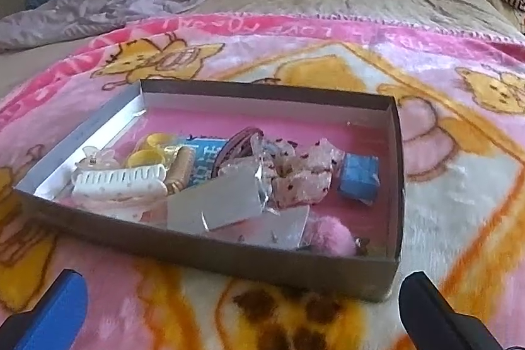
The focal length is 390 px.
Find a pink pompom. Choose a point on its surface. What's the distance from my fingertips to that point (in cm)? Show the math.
Where the fingertips would meet: pixel (246, 275), depth ≈ 12.9 cm
Pink pompom: pixel (328, 236), depth ≈ 23.2 cm
Forward = object depth - fingertip depth = 23.2 - 12.9 = 10.3 cm
Right of the fingertips ≈ 5.1 cm
Down from the fingertips ≈ 0.6 cm
Total distance = √(forward² + right² + down²) = √(10.3² + 5.1² + 0.6²) = 11.5 cm
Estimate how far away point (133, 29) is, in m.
0.706
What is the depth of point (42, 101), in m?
0.523
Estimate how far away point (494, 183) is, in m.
0.304
